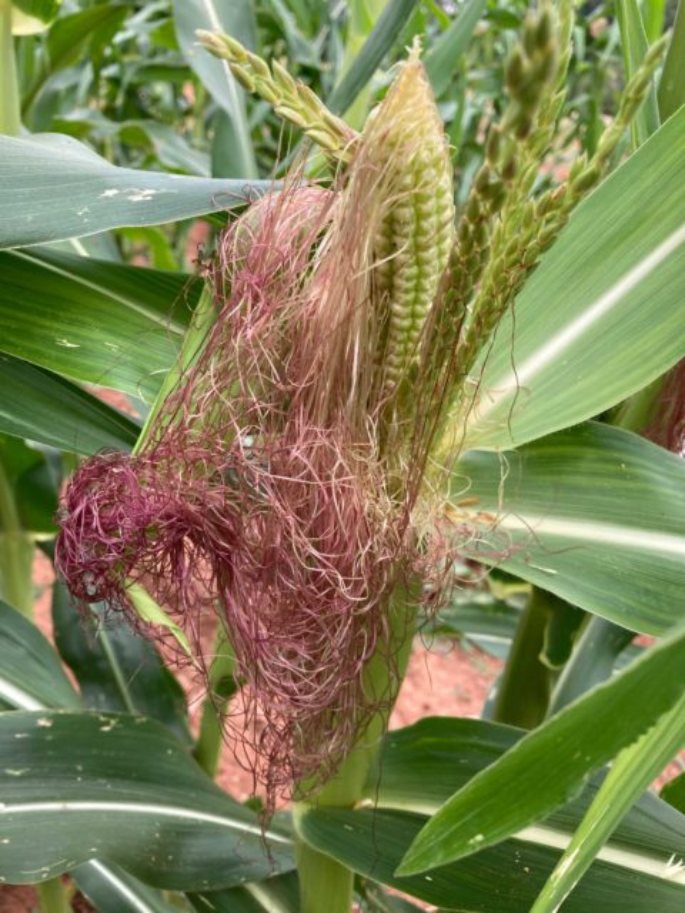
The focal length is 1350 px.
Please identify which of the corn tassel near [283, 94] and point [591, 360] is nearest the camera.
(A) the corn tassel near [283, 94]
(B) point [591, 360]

A

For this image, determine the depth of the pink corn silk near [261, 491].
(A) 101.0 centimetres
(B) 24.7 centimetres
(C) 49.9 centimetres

C

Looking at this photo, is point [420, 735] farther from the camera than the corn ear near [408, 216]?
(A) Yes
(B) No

A

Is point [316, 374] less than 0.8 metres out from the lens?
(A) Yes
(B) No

A

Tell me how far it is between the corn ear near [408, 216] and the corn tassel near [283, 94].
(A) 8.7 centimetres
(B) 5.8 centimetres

B

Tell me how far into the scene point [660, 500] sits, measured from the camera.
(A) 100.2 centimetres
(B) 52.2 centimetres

B

